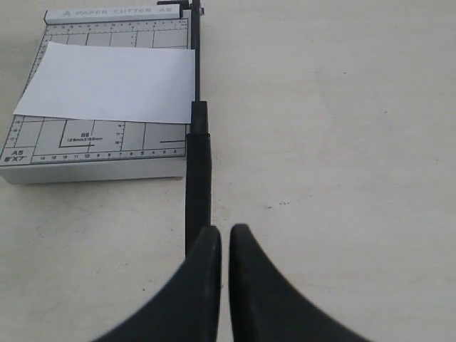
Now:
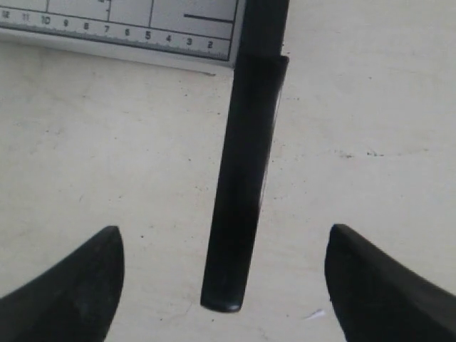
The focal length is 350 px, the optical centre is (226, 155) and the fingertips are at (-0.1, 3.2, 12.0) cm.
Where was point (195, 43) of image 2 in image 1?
[167, 152]
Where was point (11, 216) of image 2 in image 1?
[45, 296]
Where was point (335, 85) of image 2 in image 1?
[250, 172]
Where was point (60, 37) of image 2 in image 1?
[94, 161]
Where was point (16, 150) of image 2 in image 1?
[54, 248]
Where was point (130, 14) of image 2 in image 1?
[132, 146]
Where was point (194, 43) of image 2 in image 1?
[167, 152]
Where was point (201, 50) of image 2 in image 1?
[170, 154]
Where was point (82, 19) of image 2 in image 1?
[107, 152]
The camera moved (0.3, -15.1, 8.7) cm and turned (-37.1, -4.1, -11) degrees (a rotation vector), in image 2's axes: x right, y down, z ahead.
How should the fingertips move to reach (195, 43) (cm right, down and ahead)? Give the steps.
Same point in image 1: (167, 152)
Lens distortion: small
With the camera's turn undone = (167, 152) rotated by (37.1, 4.1, 11) degrees = (209, -125)
Shift in y = -125 − 43 = -168 px
Pixels from centre = -125 − 155 = -280 px
Depth = (focal length × move down − pixels from centre × move ahead) ÷ shift = (350 × (-15.1) − (-280) × 8.7) ÷ (-168) = (-5285 − (-2436)) ÷ (-168) = -2849 ÷ (-168) = 17.0 cm
Right of the camera = (x − centre x) × depth ÷ focal length = (195 − 226) × 17.0 ÷ 350 = -1.5 cm
Down from the camera = (y − centre y) × depth ÷ focal length = (43 − 155) × 17.0 ÷ 350 = -5.4 cm
From the fingertips = (right, down, depth) − fingertips = (-1.5, -5.4, 17.0) − (-0.1, 3.2, 12.0) = (-1.4, -8.6, 5.0) cm
Between the fingers? no
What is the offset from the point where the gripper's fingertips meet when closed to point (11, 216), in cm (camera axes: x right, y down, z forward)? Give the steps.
Same point in image 1: (45, 296)
Lens distortion: small
With the camera's turn undone = (45, 296) rotated by (37.1, 4.1, 11) degrees = (77, 27)
Shift in y = 27 − 216 = -189 px
Pixels from centre = 27 − 155 = -128 px
Depth = (focal length × move down − pixels from centre × move ahead) ÷ shift = (350 × (-15.1) − (-128) × 8.7) ÷ (-189) = (-5285 − (-1113.6)) ÷ (-189) = -4171.4 ÷ (-189) = 22.1 cm
Right of the camera ≈ -13.4 cm
Down from the camera ≈ 3.8 cm
From the fingertips = (right, down, depth) − fingertips = (-13.4, 3.8, 22.1) − (-0.1, 3.2, 12.0) = (-13.3, 0.6, 10.1) cm
Between the fingers? no
